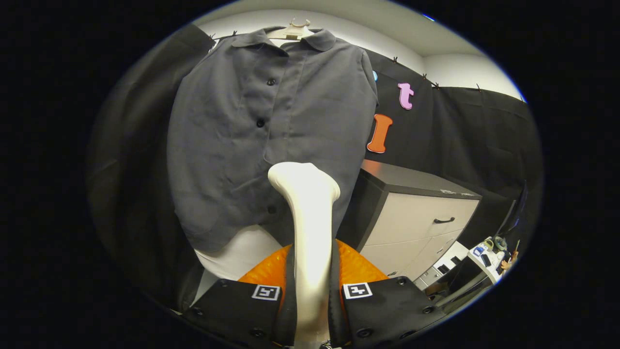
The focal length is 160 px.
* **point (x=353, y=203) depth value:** 33 cm
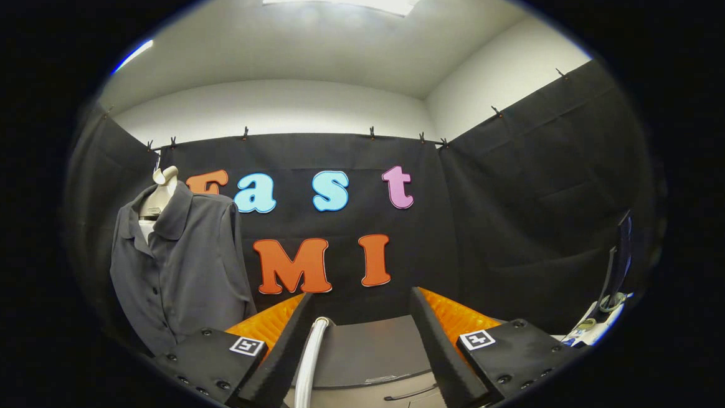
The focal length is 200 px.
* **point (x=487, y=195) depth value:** 108 cm
